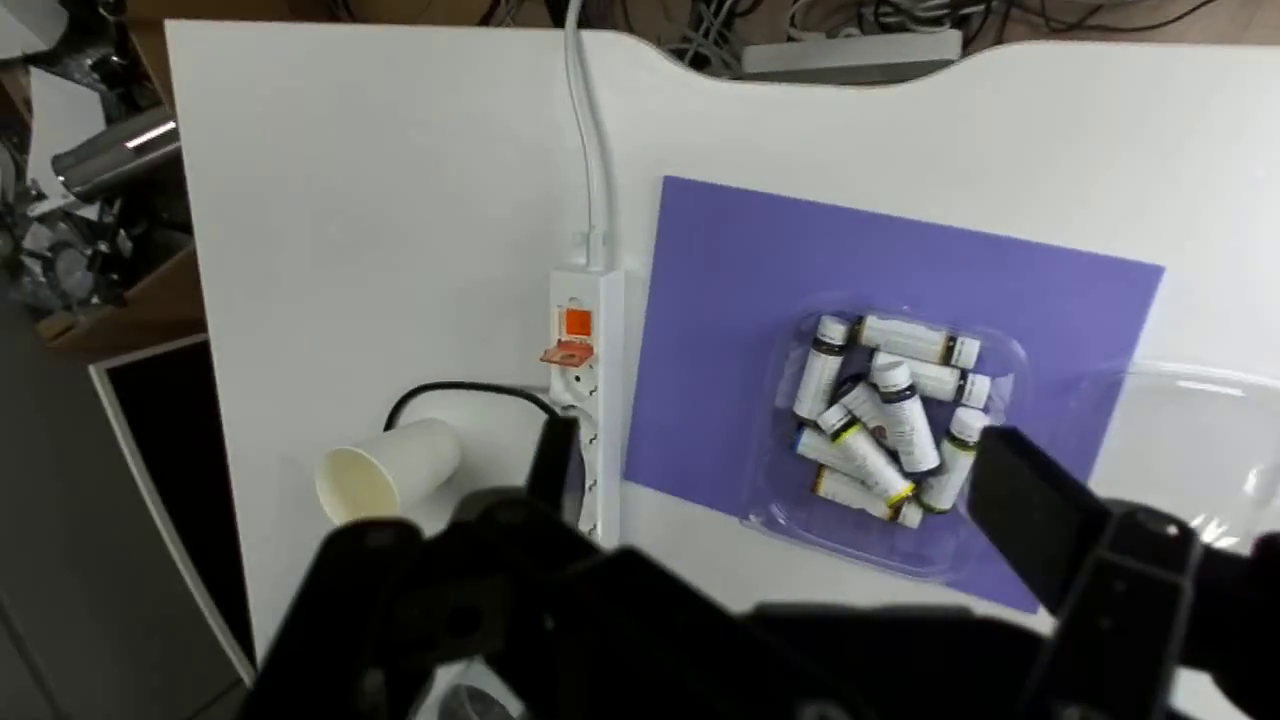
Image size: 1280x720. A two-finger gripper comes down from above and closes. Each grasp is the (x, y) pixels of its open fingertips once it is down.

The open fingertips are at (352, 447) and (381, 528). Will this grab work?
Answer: No

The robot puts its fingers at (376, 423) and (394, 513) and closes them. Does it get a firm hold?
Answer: Yes

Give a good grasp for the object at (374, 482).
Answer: [[372, 427], [391, 507]]

